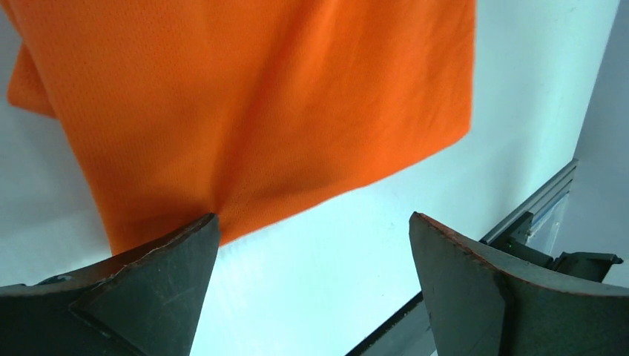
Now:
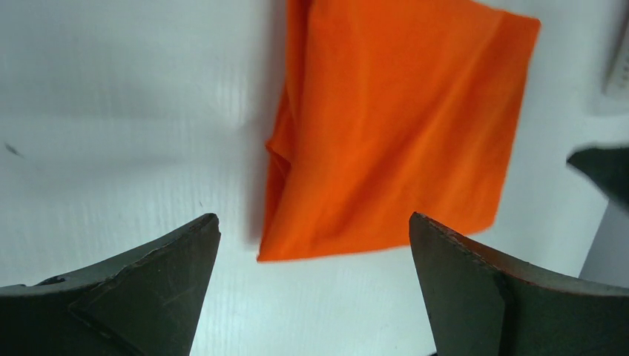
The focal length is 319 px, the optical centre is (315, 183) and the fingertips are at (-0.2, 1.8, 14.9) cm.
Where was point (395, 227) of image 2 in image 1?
[327, 168]
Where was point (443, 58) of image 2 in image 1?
out of view
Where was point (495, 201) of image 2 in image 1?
[465, 99]
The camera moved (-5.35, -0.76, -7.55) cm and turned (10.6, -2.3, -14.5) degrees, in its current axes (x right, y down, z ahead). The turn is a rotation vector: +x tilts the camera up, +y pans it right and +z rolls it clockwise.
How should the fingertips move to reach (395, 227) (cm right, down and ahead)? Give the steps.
In image 1: (327, 168)
Lens distortion: small
Without the rotation = (327, 168) rotated by (-10.6, 2.3, 14.5) degrees = (336, 232)
Parallax in x = 336 - 395 = -59 px
Pixels from centre = 336 - 315 = 21 px
Depth = (focal length × move right - pixels from centre × move ahead) / parallax = (319 × (-5.35) - 21 × (-7.55)) / (-59) = (-1706.65 - (-158.55)) / (-59) = -1548.1 / (-59) = 26.2 cm
Right of the camera = (x - centre x) × depth / focal length = (395 - 315) × 26.2 / 319 = 6.6 cm
Down from the camera = (y - centre y) × depth / focal length = (227 - 183) × 26.2 / 319 = 3.6 cm
From the fingertips = (right, down, depth) - fingertips = (6.6, 3.6, 26.2) - (-0.2, 1.8, 14.9) = (6.8, 1.8, 11.3) cm
Would closing now pinch that exact spot? no
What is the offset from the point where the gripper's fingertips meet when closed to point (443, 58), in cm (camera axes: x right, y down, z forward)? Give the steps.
In image 1: out of view, so can't triangulate
Depth ≈ 23.4 cm
Right of the camera ≈ 9.6 cm
Down from the camera ≈ -9.3 cm
From the fingertips = (right, down, depth) - fingertips = (9.6, -9.3, 23.4) - (-0.2, 1.8, 14.9) = (9.8, -11.1, 8.5) cm
Would closing now pinch that exact spot? no
